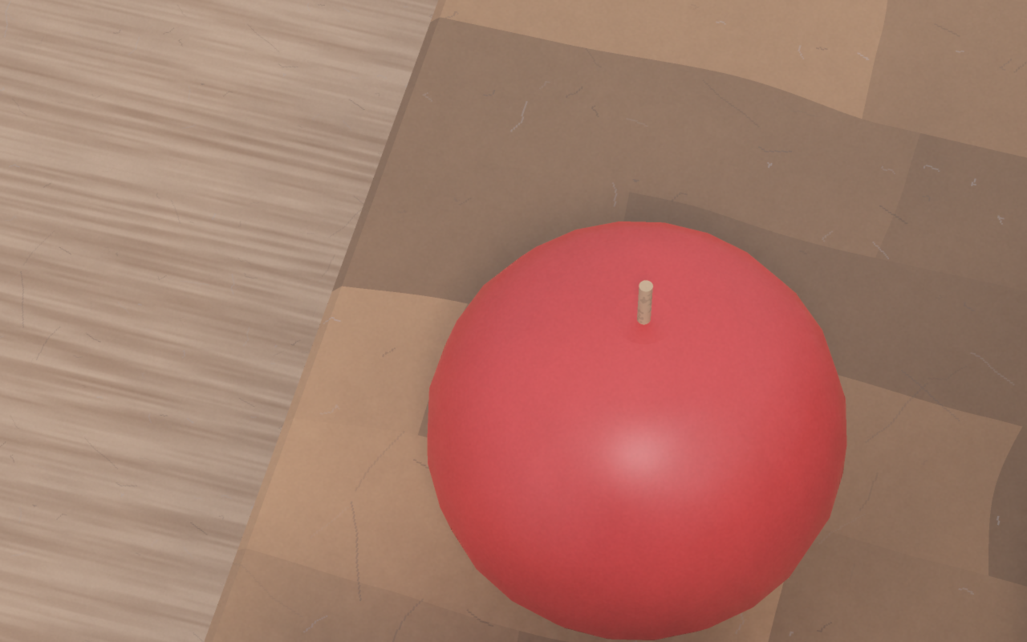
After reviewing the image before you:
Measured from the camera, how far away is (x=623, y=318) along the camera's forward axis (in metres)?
0.84

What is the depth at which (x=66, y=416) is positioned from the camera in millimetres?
1755

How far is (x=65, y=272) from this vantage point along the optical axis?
1.79m

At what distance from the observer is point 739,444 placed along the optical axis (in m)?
0.83

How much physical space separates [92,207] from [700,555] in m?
1.00

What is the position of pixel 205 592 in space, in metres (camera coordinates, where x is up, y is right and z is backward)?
(-0.101, -0.114, -1.711)

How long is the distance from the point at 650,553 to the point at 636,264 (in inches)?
2.12

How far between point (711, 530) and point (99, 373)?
95.3cm

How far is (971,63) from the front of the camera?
0.96 meters

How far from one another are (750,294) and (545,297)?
3.8 cm

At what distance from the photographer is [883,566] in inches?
35.17

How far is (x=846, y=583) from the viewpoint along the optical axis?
0.89m

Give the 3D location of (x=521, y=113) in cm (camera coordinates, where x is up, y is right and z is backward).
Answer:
(4.3, 0.2, -95.6)

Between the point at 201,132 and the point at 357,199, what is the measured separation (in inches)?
2.77

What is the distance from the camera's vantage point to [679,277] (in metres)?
0.84

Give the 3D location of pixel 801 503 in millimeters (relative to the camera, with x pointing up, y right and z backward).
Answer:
(-33, 53, -844)

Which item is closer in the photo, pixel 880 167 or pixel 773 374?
pixel 773 374

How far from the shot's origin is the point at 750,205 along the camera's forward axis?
0.94 meters

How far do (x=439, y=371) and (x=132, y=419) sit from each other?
35.66 inches

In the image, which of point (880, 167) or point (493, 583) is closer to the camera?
point (493, 583)

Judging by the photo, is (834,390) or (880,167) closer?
(834,390)
